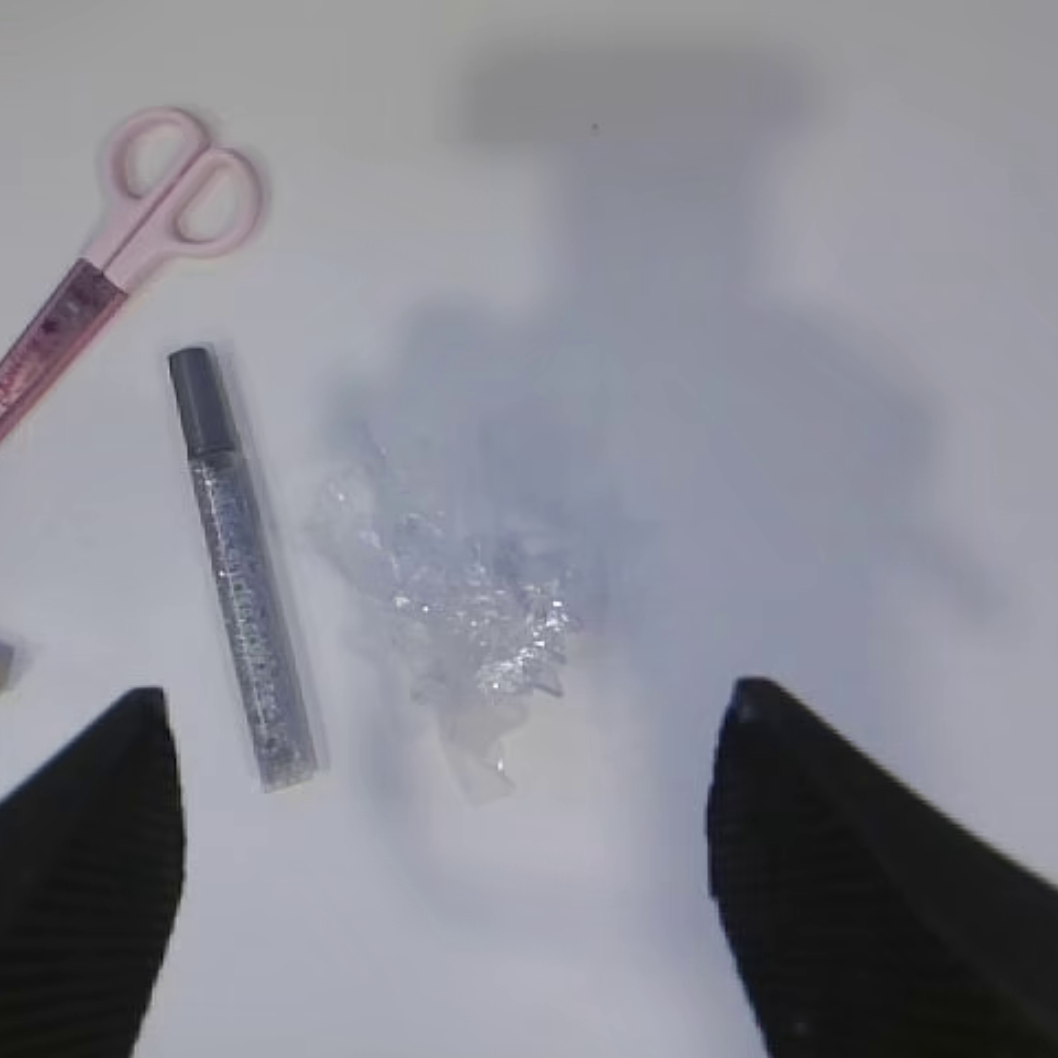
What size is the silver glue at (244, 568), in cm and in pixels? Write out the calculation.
Physical size ≈ 13.0 cm
Edges: (192, 346), (294, 782)
Size in pixels = √((294 - 192)² + (782 - 346)²) = 448 px
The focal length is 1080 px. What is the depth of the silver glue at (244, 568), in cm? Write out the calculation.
Depth = focal length · physical size / size in pixels = 1080 · 13.0 / 448 = 31.3 cm
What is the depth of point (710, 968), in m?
0.290
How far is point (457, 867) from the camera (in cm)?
30.3
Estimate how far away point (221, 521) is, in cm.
31.3
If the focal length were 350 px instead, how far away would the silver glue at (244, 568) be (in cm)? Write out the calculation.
Depth = focal length · physical size / size in pixels = 350 · 13.0 / 448 = 10.2 cm
